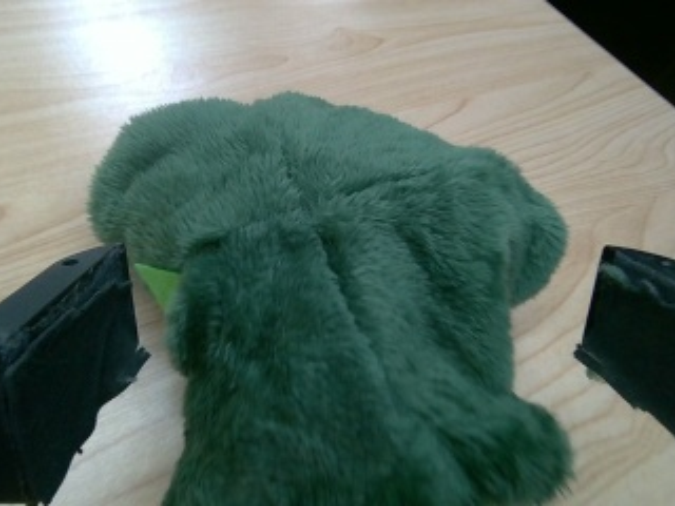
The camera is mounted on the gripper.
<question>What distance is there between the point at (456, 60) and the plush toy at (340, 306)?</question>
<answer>~0.240 meters</answer>
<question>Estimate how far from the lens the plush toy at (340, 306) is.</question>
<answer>The camera is 0.100 meters from the plush toy at (340, 306).</answer>
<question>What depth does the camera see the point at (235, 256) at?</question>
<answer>The depth is 0.108 meters.</answer>
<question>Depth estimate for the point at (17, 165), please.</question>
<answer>Close to 0.174 meters.</answer>
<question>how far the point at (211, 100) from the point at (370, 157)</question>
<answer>It comes to 0.054 meters.</answer>
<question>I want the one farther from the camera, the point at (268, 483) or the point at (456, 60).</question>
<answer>The point at (456, 60) is more distant.</answer>
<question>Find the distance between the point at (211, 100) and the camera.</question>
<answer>About 0.141 meters from the camera.</answer>
